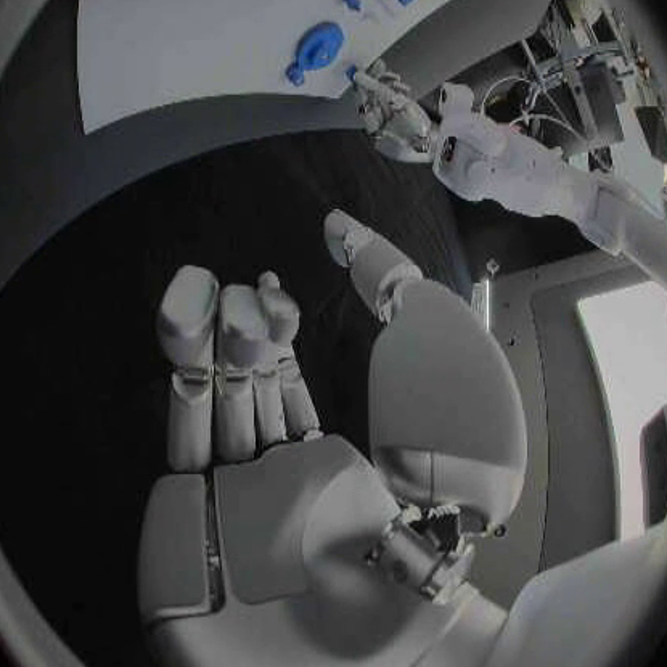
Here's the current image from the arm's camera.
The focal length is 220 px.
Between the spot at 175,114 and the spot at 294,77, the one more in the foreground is the spot at 175,114.
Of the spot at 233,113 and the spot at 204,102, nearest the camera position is the spot at 204,102.
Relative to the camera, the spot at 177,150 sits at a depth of 19.4 centimetres.
